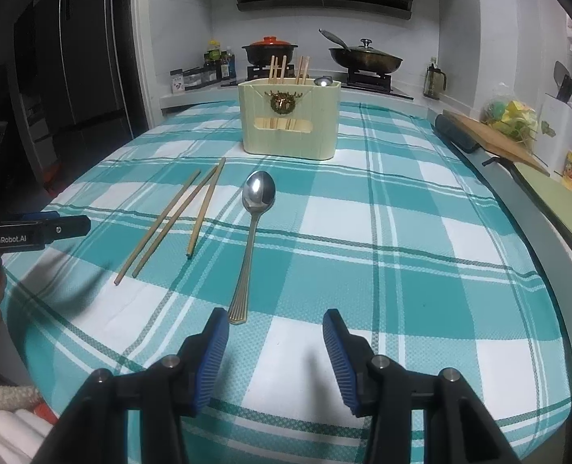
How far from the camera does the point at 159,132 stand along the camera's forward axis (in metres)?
0.586

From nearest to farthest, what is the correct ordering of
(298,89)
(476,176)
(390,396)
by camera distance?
(390,396) → (298,89) → (476,176)

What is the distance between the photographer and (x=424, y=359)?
0.143m

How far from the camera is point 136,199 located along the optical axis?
0.312m

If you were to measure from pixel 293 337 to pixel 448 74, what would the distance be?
132.8cm

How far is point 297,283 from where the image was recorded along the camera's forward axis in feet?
0.664

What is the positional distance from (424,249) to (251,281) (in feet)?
0.586

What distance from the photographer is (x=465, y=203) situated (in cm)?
30.6

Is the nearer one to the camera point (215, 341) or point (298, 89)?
point (215, 341)

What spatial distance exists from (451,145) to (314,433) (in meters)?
0.683

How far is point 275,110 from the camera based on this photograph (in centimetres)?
35.0

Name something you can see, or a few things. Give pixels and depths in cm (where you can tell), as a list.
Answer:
- spoon (253, 235): 25.0 cm
- cutting board (492, 134)
- chopsticks (176, 215): 27.6 cm
- holder (288, 120): 36.0 cm
- red-lidded pot (270, 51): 84.8 cm
- pan (365, 59): 75.6 cm

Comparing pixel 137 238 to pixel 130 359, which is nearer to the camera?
pixel 130 359

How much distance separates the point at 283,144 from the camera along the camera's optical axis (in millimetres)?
387

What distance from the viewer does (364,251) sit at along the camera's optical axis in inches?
9.15

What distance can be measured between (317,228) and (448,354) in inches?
6.90

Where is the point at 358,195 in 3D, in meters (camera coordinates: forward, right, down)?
(0.310, 0.094, -0.048)

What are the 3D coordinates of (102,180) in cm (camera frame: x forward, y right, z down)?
(37.9, -35.3, -10.8)
